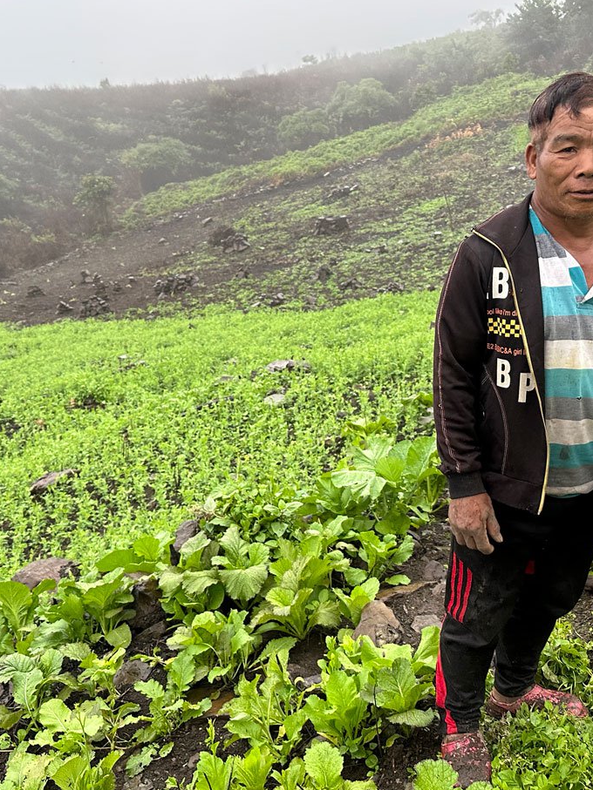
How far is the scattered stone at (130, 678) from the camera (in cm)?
310.5
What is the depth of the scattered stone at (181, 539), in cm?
393.9
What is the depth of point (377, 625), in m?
3.047
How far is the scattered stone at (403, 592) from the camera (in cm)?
343.0
